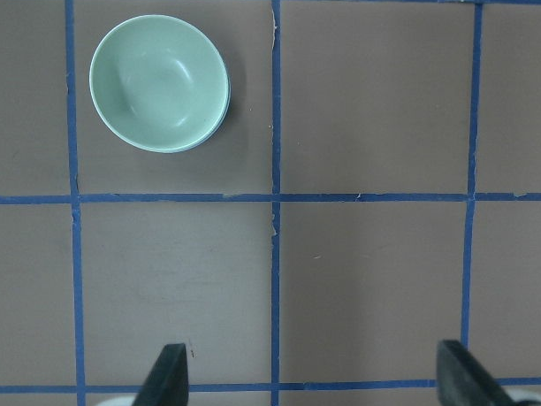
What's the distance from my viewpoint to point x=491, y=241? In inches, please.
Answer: Around 20.1 inches.
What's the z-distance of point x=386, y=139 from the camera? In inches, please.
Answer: Around 19.7 inches.
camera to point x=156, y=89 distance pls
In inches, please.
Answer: Around 18.8 inches.
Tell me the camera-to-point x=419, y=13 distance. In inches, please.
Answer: Around 19.3 inches.
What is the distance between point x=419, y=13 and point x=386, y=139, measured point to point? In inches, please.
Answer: Around 6.1 inches.
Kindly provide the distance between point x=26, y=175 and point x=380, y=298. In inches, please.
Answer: Around 18.0 inches.
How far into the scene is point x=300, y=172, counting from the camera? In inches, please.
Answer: Around 19.7 inches.
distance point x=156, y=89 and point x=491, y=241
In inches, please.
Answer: Around 17.7 inches.
